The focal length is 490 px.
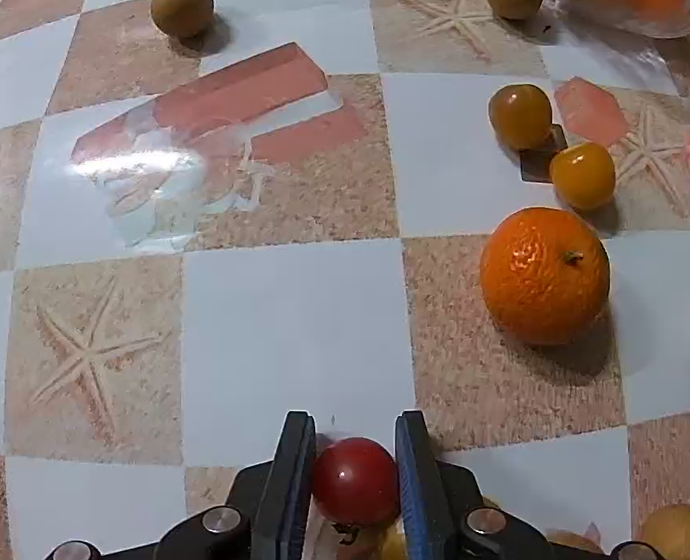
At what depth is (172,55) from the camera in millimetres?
171

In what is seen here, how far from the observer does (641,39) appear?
6.97 inches

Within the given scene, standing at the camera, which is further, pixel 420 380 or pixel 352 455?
pixel 420 380

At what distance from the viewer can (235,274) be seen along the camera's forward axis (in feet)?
0.47

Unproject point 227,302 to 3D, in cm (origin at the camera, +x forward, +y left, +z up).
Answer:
(14.1, 3.4, -0.6)

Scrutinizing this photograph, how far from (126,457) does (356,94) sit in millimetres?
139

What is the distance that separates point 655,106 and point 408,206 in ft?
0.39

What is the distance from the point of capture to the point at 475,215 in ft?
0.49

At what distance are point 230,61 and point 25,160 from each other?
88 mm

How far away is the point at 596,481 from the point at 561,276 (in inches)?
2.57

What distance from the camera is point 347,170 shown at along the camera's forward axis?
154 millimetres

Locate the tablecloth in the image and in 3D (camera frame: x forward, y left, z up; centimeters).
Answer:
(270,313), at (14.0, 2.1, -0.9)

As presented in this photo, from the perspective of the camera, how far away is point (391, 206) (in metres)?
0.15

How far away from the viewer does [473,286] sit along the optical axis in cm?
14.2

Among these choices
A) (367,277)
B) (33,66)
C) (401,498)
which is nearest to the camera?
(401,498)

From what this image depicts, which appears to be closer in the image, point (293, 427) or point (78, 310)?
point (293, 427)

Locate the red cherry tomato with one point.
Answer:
(357,479)

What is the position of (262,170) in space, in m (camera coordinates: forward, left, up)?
(0.154, 0.026, 0.035)

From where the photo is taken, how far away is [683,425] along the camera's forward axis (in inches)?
5.03
